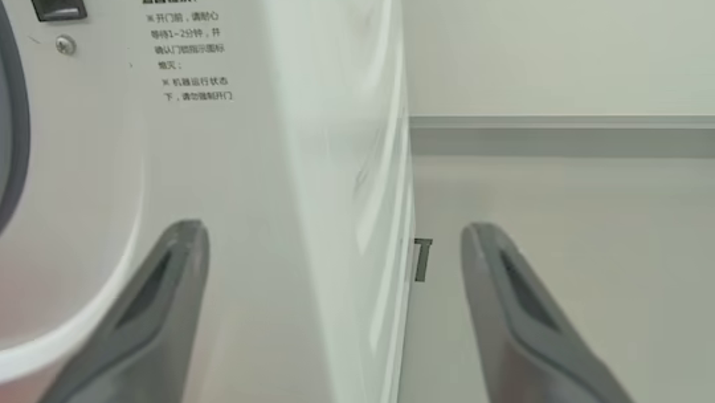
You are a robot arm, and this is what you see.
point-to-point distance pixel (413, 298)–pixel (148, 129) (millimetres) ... 548
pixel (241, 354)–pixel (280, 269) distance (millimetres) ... 69
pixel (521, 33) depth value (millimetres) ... 869
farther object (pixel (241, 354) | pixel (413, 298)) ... pixel (413, 298)
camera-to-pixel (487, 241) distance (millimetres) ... 112
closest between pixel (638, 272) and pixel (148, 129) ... pixel (148, 129)
